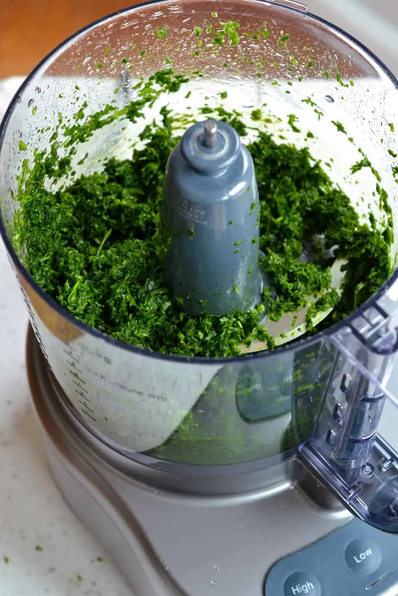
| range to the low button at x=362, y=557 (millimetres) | 531 |
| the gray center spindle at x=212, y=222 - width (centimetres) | 4.5 |
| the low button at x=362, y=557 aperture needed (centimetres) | 1.8 |
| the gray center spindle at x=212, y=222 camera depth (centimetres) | 51.2 |
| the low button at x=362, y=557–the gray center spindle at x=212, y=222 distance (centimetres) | 17.7 |
